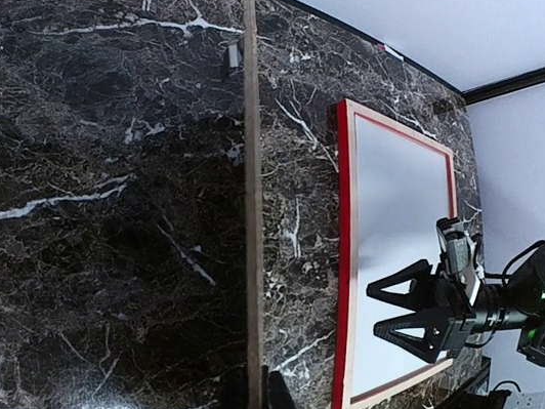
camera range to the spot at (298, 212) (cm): 42
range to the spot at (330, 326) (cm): 43
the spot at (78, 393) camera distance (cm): 25
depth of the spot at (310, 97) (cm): 46
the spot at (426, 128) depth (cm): 65
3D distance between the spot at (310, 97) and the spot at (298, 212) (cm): 16
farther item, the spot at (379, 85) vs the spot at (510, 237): spot at (510, 237)
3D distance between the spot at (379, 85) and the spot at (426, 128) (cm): 16
